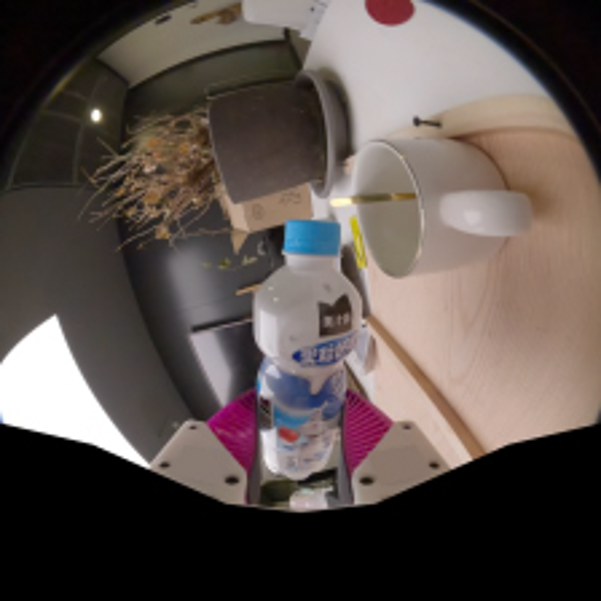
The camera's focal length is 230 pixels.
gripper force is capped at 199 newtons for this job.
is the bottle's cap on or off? the cap is on the bottle.
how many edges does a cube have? twelve edges
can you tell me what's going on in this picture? a gripper with pink-purple fingers is holding a white plastic bottle with a blue cap. around it are a white mug, a dark pot, some dry twiggy stems and a light wooden surface. the view is round and wide, and the room looks turned on its side.
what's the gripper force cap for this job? 199 newtons
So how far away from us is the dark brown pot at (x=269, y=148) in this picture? 0.29 m
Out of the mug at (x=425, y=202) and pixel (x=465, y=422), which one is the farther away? pixel (x=465, y=422)
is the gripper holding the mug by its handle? no, the gripper isn't holding the mug.
